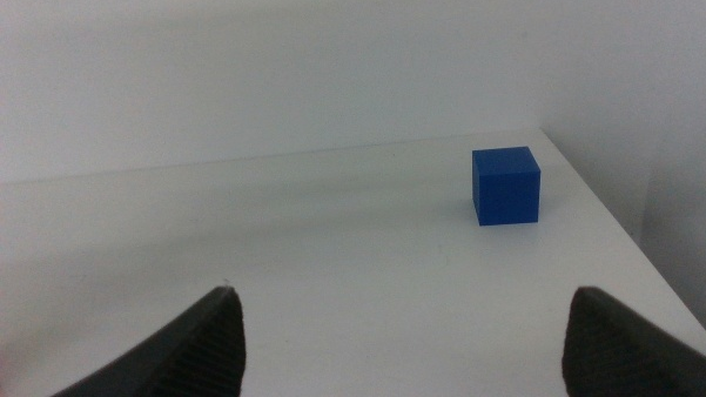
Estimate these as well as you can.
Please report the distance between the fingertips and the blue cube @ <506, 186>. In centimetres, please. 34.4
